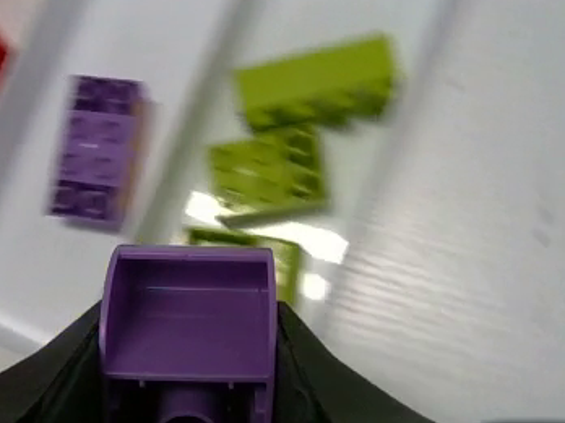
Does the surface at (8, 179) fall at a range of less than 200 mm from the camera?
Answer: No.
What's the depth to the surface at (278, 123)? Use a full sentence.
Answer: The surface at (278, 123) sits 261 mm from the camera.
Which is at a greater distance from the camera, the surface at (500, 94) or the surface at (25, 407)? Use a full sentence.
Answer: Measured from the camera, the farther of the surface at (500, 94) and the surface at (25, 407) is the surface at (500, 94).
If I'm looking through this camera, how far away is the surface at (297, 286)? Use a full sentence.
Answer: In camera coordinates, the surface at (297, 286) has a depth of 262 mm.
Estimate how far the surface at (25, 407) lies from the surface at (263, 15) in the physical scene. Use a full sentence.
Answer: The distance from the surface at (263, 15) to the surface at (25, 407) is 243 mm.
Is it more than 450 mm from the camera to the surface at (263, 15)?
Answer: No.
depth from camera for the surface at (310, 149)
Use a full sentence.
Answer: The z-distance from the camera to the surface at (310, 149) is 258 mm.
